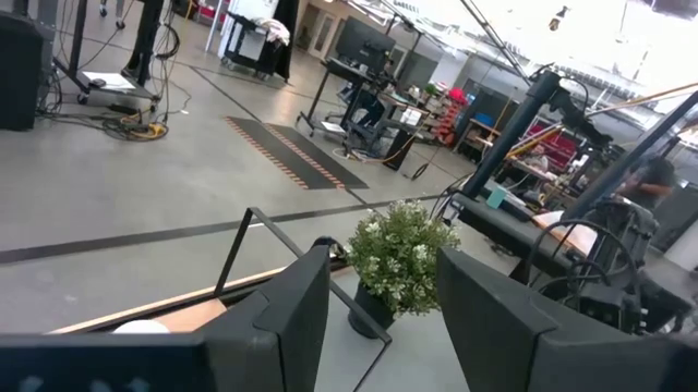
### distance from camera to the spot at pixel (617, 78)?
about 431 cm

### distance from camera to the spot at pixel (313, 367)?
about 8 cm

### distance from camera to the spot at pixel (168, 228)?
about 182 cm

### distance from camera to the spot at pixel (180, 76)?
about 406 cm

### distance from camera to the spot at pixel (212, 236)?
about 191 cm

